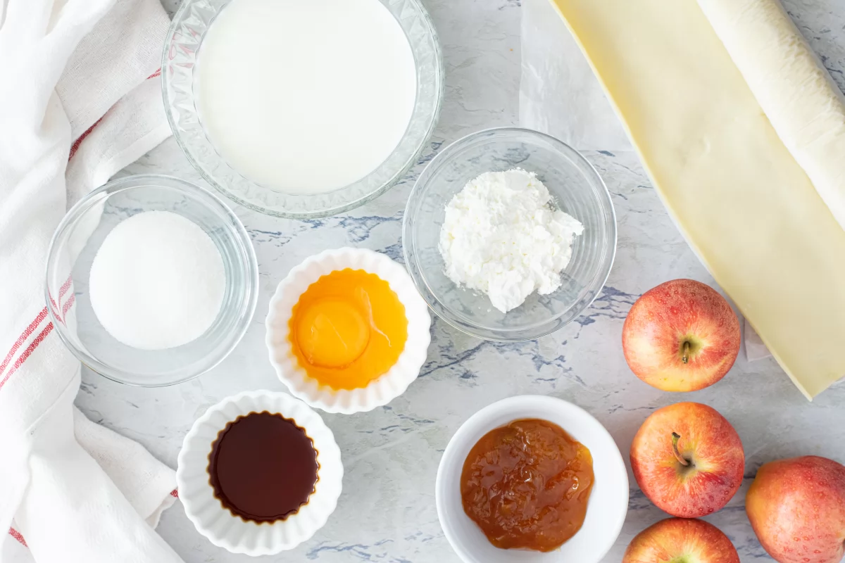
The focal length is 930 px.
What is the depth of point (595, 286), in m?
0.55
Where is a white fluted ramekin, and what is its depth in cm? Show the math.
Location: (375, 386)
Edge pixels: (331, 250), (362, 410)
Size in pixels = √((362 − 331)² + (410 − 250)²) = 163 px
Real size ≈ 9.6 cm
Distance = focal length × real size ÷ size in pixels = 930 × 9.6 ÷ 163 = 54.8 cm
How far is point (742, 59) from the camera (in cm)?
53.4
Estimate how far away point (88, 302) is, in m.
0.55
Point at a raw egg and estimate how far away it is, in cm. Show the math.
Location: (348, 329)
Edge pixels: (310, 376), (385, 281)
Size in pixels = √((385 − 310)² + (376 − 281)²) = 121 px
Real size ≈ 7.3 cm
Distance = focal length × real size ÷ size in pixels = 930 × 7.3 ÷ 121 = 56.1 cm
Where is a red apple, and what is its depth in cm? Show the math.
Location: (681, 336)
Edge pixels: (622, 345), (739, 326)
Size in pixels = √((739 − 622)² + (345 − 326)²) = 119 px
Real size ≈ 6.7 cm
Distance = focal length × real size ÷ size in pixels = 930 × 6.7 ÷ 119 = 52.4 cm
